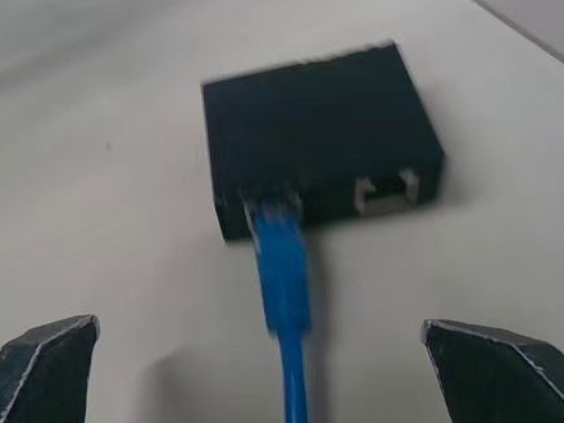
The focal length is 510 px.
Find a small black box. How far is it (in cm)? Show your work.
Pixel: (341, 163)
Edge pixels: (211, 165), (427, 119)
Span in the image = sqrt((427 - 211)^2 + (165 - 119)^2) = 221 px
True span ≈ 5.4 cm
Distance = focal length * true span / span in the image = 510 * 5.4 / 221 = 12.5 cm
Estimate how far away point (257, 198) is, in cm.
12.1
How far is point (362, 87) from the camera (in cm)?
13.2
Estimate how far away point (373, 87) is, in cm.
13.2
